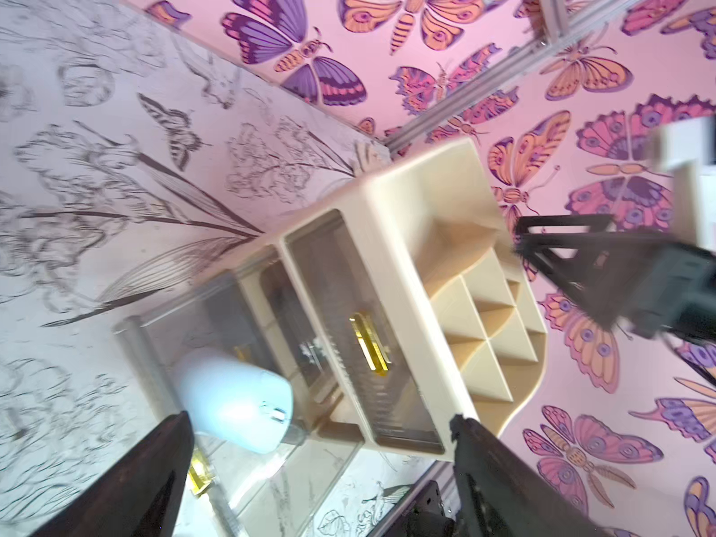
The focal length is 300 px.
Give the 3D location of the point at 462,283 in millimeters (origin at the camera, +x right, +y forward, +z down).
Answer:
(76, 235, 10)

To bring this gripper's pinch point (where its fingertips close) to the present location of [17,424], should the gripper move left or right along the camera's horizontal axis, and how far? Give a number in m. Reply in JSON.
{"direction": "left", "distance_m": 0.248}

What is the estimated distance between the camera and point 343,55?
0.570 m

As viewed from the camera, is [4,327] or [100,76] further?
[100,76]

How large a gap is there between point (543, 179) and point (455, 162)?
1.628 feet

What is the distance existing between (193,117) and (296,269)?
30.3 centimetres

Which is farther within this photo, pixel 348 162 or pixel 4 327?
pixel 348 162

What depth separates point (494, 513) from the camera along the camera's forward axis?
8.2 centimetres

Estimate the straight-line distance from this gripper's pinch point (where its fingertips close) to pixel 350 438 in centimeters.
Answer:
21.9

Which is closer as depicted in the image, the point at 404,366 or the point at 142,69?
the point at 404,366

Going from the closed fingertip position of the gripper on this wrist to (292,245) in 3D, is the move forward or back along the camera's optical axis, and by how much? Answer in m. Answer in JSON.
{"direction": "forward", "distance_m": 0.137}

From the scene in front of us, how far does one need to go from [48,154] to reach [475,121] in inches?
31.83

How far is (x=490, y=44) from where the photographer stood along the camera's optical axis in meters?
0.671

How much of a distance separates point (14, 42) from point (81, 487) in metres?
0.391

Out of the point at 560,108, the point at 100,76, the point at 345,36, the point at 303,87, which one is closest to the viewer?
the point at 100,76

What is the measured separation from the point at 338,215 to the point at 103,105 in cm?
31.8

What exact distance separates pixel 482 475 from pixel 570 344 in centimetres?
66.6

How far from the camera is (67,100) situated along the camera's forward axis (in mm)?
276

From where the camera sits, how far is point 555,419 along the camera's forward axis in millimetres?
648

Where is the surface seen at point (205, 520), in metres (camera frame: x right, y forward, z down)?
(-0.152, 0.287, 0.234)

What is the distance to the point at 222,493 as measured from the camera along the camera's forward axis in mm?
184

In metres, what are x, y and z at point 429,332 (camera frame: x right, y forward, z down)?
(0.045, 0.204, 0.039)

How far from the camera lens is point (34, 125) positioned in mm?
250

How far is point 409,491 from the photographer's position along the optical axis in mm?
544

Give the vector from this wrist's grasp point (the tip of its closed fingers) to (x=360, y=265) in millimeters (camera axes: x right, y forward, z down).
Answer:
(11, 115, -51)

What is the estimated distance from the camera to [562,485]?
644 millimetres

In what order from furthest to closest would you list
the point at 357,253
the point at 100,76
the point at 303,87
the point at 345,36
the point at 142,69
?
the point at 303,87 > the point at 345,36 > the point at 142,69 > the point at 100,76 > the point at 357,253
